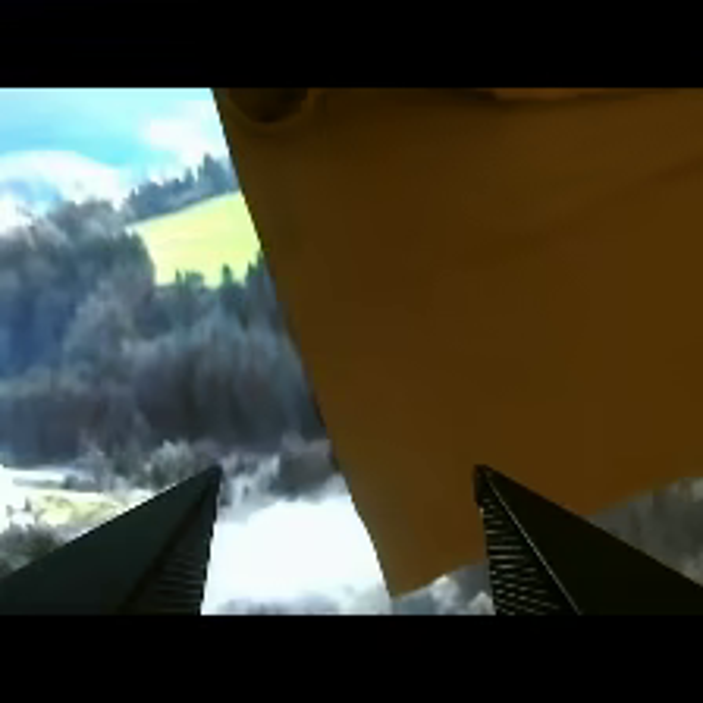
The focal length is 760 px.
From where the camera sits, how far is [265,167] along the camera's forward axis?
0.40 metres

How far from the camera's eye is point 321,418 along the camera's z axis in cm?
39.4

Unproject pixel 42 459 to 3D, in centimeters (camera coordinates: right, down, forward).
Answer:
(-14.7, 4.9, 38.6)

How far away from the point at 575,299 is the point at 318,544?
187mm

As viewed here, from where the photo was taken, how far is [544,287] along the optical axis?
15.71 inches

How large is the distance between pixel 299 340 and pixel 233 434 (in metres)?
0.06

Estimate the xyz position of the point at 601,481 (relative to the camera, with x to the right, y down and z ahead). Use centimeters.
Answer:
(14.3, 6.2, 39.4)

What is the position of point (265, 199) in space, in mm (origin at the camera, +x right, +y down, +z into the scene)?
(-33, -87, 399)

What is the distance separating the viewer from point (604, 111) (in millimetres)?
402

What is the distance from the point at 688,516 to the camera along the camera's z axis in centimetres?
40.1

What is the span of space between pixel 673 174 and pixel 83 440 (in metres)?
0.35

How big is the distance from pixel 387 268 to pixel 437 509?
5.01 inches

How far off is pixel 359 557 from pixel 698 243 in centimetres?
24.9

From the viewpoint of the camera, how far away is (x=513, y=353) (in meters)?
0.40

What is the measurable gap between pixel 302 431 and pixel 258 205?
12.2cm

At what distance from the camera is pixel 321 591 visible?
1.275 feet

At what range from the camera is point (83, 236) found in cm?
39.6

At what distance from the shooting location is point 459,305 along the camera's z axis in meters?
0.40
